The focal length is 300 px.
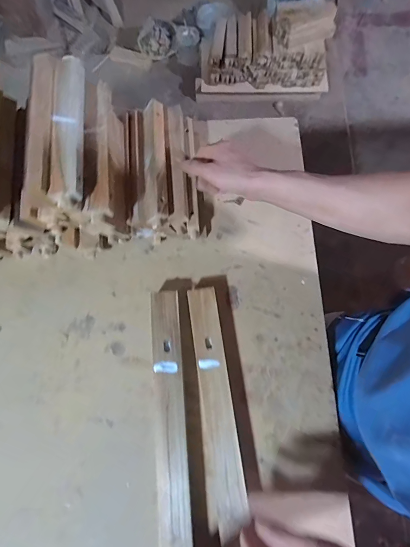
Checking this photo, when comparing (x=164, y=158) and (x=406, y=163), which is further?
(x=406, y=163)

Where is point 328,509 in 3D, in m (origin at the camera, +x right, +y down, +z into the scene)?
(0.188, 0.357, 0.461)

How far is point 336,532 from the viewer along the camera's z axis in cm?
44.8

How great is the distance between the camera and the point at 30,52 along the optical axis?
1.582 m

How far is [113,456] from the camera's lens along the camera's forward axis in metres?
0.487

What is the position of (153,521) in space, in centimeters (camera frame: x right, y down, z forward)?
(-7.7, 36.8, 45.1)

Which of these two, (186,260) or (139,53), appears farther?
(139,53)

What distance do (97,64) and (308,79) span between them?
1157 mm

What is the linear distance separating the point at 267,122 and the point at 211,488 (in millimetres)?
651

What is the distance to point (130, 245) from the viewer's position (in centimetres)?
56.1

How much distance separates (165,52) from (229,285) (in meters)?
1.617

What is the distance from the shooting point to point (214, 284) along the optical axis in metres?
0.542

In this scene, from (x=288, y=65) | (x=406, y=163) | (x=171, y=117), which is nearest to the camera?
(x=171, y=117)

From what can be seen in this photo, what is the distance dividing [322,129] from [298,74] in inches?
12.54

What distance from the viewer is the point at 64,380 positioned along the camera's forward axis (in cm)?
51.7

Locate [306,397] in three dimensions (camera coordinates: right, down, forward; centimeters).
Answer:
(16.7, 20.4, 50.1)

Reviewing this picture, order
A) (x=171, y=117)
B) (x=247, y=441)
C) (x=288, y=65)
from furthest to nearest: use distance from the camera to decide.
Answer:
(x=288, y=65) > (x=171, y=117) > (x=247, y=441)

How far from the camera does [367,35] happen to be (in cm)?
167.6

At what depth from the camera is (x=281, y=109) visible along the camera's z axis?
1.633 meters

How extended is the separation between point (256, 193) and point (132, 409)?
399 millimetres

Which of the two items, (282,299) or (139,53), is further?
(139,53)

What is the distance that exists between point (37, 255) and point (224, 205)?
1.158 ft

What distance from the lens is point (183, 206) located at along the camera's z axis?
51.1 centimetres
